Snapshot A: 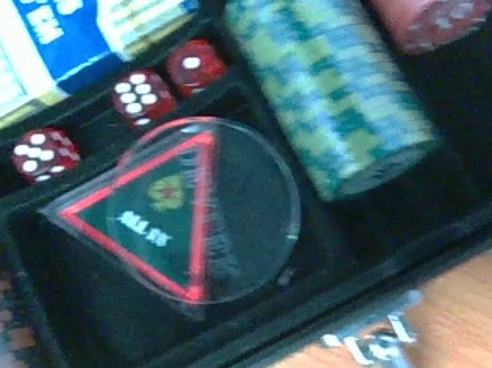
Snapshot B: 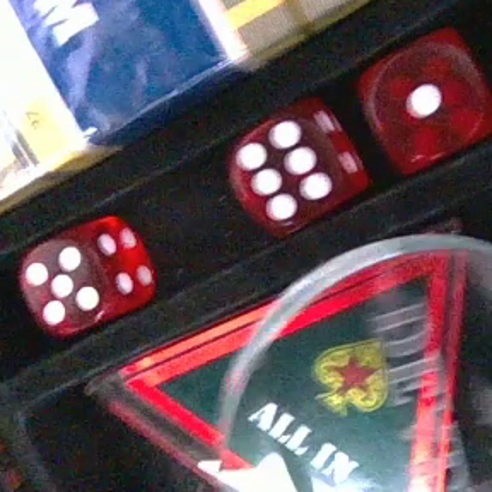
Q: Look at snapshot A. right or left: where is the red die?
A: left
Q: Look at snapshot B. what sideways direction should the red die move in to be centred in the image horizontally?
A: right
